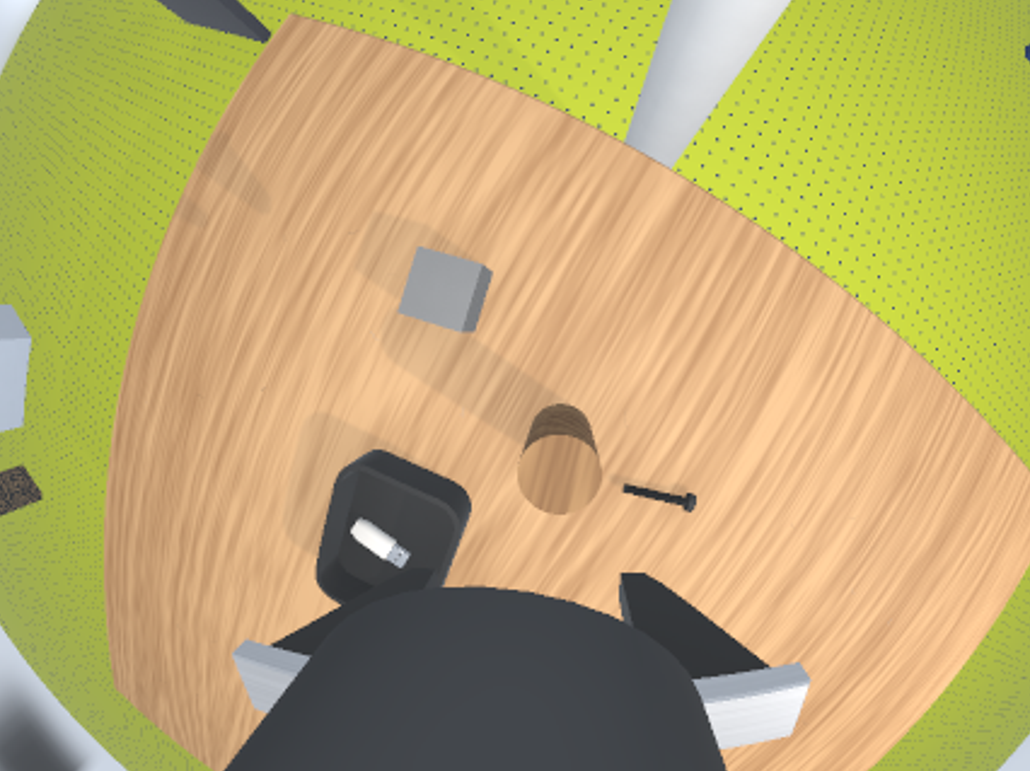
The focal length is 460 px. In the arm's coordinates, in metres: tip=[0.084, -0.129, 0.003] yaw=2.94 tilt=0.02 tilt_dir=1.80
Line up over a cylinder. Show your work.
Cylinder: at (559, 462)
Going straight down, the gripper lands at: (542, 473)
Offset right in the image ≈ 0.007 m
Offset up in the image ≈ 0.005 m
Image right, in the arm's axes = (cos(yaw), sin(yaw)) = (cos(2.94), sin(2.94)) = (-0.980, 0.200)
Image up, in the arm's axes = (-sin(yaw), cos(yaw)) = (-0.200, -0.980)
Move = offset right × image right + offset up × image up = 0.007 × (-0.980, 0.200) + 0.005 × (-0.200, -0.980) = (-0.008, -0.003) m
Target = tip + move = (0.084, -0.129) + (-0.008, -0.003) = (0.076, -0.132) m
Length of the move = √((-0.008)² + (-0.003)²) = 0.009 m
Lined up already (within 0.02 m)? 0.009 < 0.02, so yes
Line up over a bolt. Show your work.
Bolt: at (663, 496)
Going straight down, the gripper lands at: (542, 473)
Offset right in the image ≈ 0.067 m
Offset up in the image ≈ -0.038 m
Image right, in the arm's axes = (cos(yaw), sin(yaw)) = (cos(2.94), sin(2.94)) = (-0.980, 0.200)
Image up, in the arm's axes = (-sin(yaw), cos(yaw)) = (-0.200, -0.980)
Move = offset right × image right + offset up × image up = 0.067 × (-0.980, 0.200) + (-0.038) × (-0.200, -0.980) = (-0.058, 0.051) m
Target = tip + move = (0.084, -0.129) + (-0.058, 0.051) = (0.026, -0.078) m
Length of the move = √((-0.058)² + 0.051²) = 0.077 m
Lined up already (within 0.02 m)? 0.077 ≥ 0.02, so no
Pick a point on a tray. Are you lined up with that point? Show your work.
Tray: at (390, 516)
Going straight down, the gripper lands at: (542, 473)
Offset right in the image ≈ -0.100 m
Offset up in the image ≈ -0.055 m
Image right, in the arm's axes = (cos(yaw), sin(yaw)) = (cos(2.94), sin(2.94)) = (-0.980, 0.200)
Image up, in the arm's axes = (-sin(yaw), cos(yaw)) = (-0.200, -0.980)
Move = offset right × image right + offset up × image up = -0.100 × (-0.980, 0.200) + (-0.055) × (-0.200, -0.980) = (0.109, 0.034) m
Target = tip + move = (0.084, -0.129) + (0.109, 0.034) = (0.193, -0.095) m
Length of the move = √(0.109² + 0.034²) = 0.114 m
Lined up (within 0.02 m)? 0.114 ≥ 0.02, so no
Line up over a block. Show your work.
Block: at (446, 291)
Going straight down, the gripper lands at: (542, 473)
Offset right in the image ≈ -0.049 m
Offset up in the image ≈ 0.079 m
Image right, in the arm's axes = (cos(yaw), sin(yaw)) = (cos(2.94), sin(2.94)) = (-0.980, 0.200)
Image up, in the arm's axes = (-sin(yaw), cos(yaw)) = (-0.200, -0.980)
Move = offset right × image right + offset up × image up = -0.049 × (-0.980, 0.200) + 0.079 × (-0.200, -0.980) = (0.032, -0.087) m
Target = tip + move = (0.084, -0.129) + (0.032, -0.087) = (0.116, -0.216) m
Length of the move = √(0.032² + (-0.087)²) = 0.093 m
Lined up already (within 0.02 m)? 0.093 ≥ 0.02, so no
